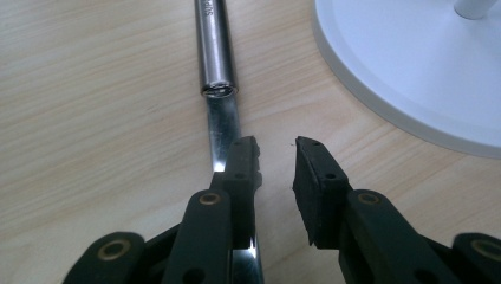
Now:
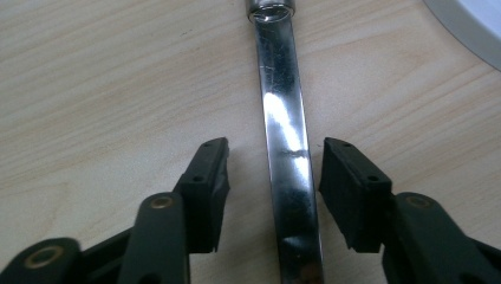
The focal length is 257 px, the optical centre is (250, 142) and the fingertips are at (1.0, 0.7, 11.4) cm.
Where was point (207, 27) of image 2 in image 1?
[170, 102]
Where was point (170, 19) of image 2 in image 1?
[140, 97]
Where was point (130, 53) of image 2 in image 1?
[103, 125]
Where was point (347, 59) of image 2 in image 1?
[285, 123]
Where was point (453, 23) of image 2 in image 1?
[360, 94]
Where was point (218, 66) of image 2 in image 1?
[177, 133]
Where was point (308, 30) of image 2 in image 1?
[252, 102]
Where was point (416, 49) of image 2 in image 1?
[337, 114]
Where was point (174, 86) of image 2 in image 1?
[139, 151]
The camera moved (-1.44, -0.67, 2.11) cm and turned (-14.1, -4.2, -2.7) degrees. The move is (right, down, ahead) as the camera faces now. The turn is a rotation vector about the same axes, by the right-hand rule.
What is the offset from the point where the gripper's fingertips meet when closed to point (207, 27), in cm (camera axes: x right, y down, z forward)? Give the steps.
In image 1: (170, 102)
Lens distortion: small
Without the rotation = (170, 102) rotated by (14.1, 4.2, 2.7) degrees = (189, 31)
Parallax in x = 189 - 207 = -18 px
Pixels from centre = 189 - 250 = -61 px
Depth = (focal length × move right - pixels from centre × move ahead) / parallax = (257 × (-1.44) - (-61) × 2.11) / (-18) = (-370.08 - (-128.71)) / (-18) = -241.37 / (-18) = 13.4 cm
Right of the camera = (x - centre x) × depth / focal length = (207 - 250) × 13.4 / 257 = -2.2 cm
Down from the camera = (y - centre y) × depth / focal length = (27 - 142) × 13.4 / 257 = -6.0 cm
Offset = (right, down, depth) - fingertips = (-2.2, -6.0, 13.4) - (1.0, 0.7, 11.4) = (-3.2, -6.7, 2.0) cm
Between the fingers? no
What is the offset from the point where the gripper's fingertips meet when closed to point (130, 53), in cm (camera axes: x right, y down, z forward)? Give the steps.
In image 1: (103, 125)
Lens distortion: small
Without the rotation = (103, 125) rotated by (14.1, 4.2, 2.7) degrees = (123, 54)
Parallax in x = 123 - 130 = -7 px, too small to triangulate
Depth by eye ≈ 13.0 cm
Right of the camera = (x - centre x) × depth / focal length = (130 - 250) × 13.0 / 257 = -6.1 cm
Down from the camera = (y - centre y) × depth / focal length = (53 - 142) × 13.0 / 257 = -4.5 cm
Offset = (right, down, depth) - fingertips = (-6.1, -4.5, 13.0) - (1.0, 0.7, 11.4) = (-7.1, -5.2, 1.6) cm
Between the fingers? no
